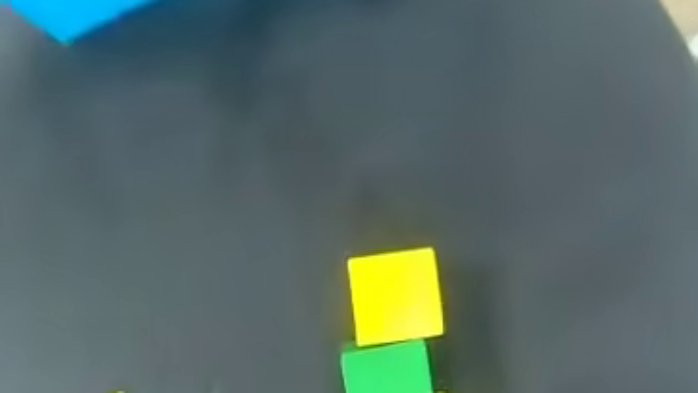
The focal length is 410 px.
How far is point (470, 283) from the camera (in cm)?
15.0
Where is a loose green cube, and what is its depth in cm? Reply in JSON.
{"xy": [387, 384], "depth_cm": 12.7}
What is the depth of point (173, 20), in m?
0.180
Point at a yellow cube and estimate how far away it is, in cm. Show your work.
Pixel: (393, 297)
Edge pixels: (351, 302), (440, 291)
Apparent span = √((440 - 351)² + (302 - 291)²) = 90 px
Actual span ≈ 2.9 cm
Depth = focal length × actual span / apparent span = 410 × 2.9 / 90 = 13.2 cm
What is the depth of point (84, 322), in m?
0.180
